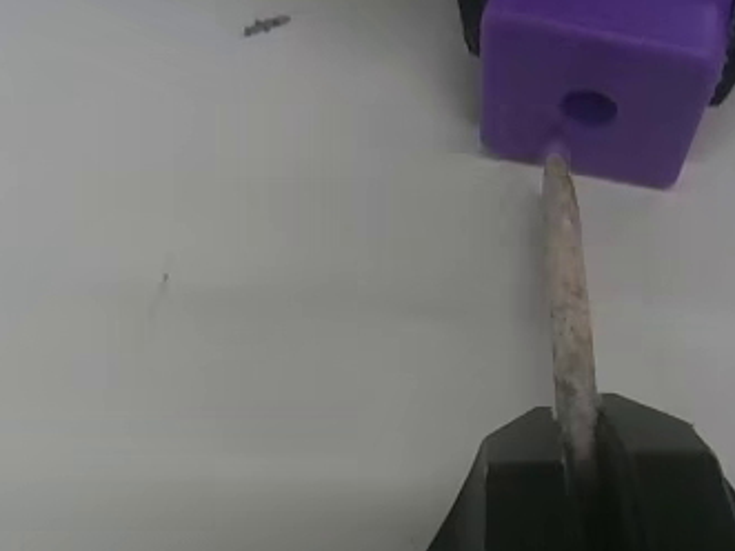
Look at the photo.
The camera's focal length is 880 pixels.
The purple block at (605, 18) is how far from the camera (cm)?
10.2 centimeters
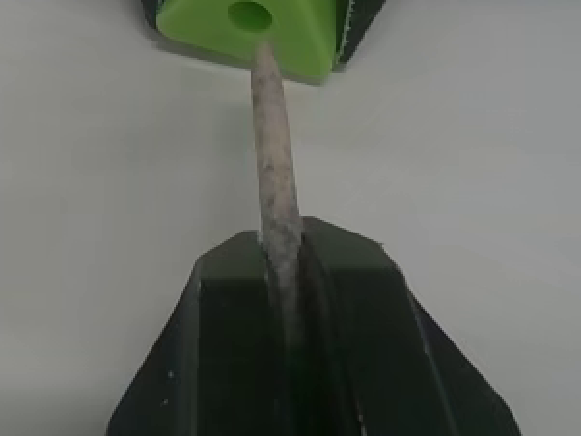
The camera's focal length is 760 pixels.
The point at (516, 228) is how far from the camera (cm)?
12.5 centimeters
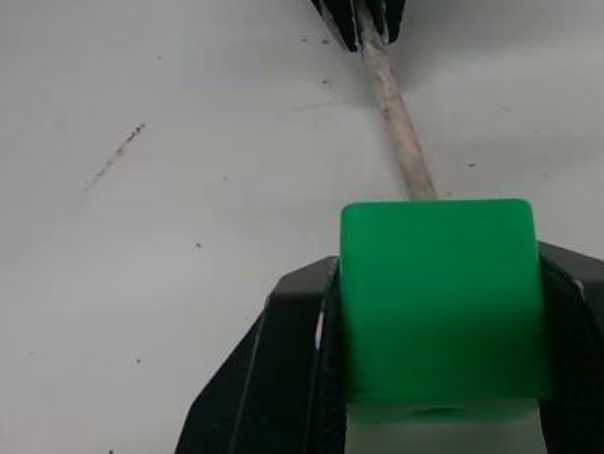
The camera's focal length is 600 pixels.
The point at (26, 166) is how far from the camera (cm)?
12.8 centimeters
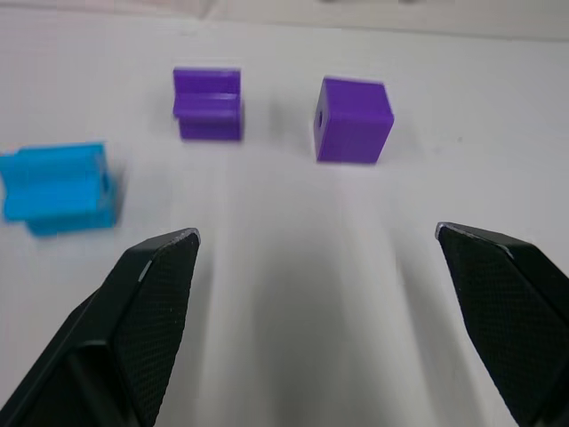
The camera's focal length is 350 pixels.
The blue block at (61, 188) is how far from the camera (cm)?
12.3 centimeters
